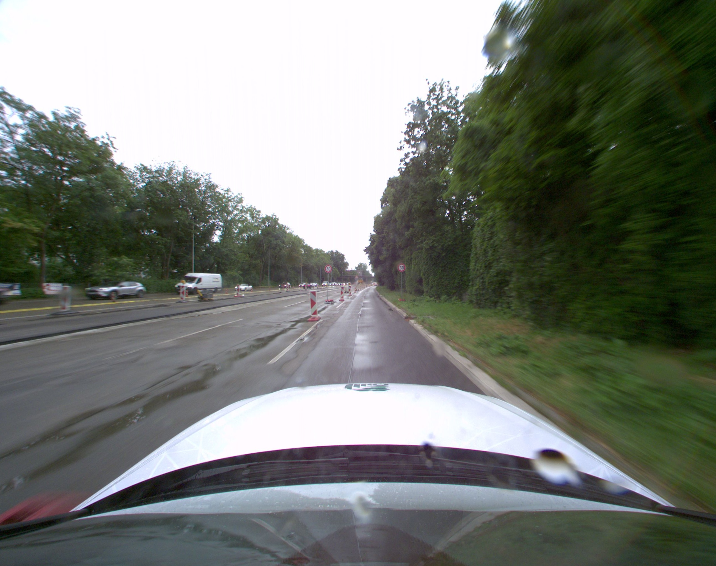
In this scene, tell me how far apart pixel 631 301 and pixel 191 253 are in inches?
1742

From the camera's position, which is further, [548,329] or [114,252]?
[114,252]

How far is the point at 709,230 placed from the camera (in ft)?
11.9

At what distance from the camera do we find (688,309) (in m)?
4.38

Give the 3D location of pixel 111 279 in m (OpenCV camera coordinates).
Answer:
(-23.33, -0.17, 24.83)

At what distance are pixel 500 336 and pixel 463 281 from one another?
13516 mm

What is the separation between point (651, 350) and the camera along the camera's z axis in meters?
4.72

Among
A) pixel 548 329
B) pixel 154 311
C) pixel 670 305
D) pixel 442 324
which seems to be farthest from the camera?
pixel 154 311

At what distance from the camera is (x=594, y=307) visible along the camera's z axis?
5764 millimetres

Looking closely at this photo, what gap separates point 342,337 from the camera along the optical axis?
7.62 m

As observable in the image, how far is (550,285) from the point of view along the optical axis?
22.4ft

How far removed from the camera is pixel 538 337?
5879 mm

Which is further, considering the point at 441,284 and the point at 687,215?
the point at 441,284

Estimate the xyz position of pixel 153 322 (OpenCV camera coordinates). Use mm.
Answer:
(-8138, 1575, 10417)

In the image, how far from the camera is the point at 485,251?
11.7 meters

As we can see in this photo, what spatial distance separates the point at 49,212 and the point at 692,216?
38.9m

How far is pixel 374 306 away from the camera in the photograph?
17.8 m

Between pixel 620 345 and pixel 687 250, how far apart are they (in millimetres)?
2007

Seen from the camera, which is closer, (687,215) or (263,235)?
(687,215)

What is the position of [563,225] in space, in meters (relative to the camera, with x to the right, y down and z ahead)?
(5.27, -1.44, 7.04)

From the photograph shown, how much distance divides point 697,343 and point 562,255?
10.0ft

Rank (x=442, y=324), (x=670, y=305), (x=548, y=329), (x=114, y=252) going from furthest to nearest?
(x=114, y=252) → (x=442, y=324) → (x=548, y=329) → (x=670, y=305)

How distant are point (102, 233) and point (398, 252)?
3229cm
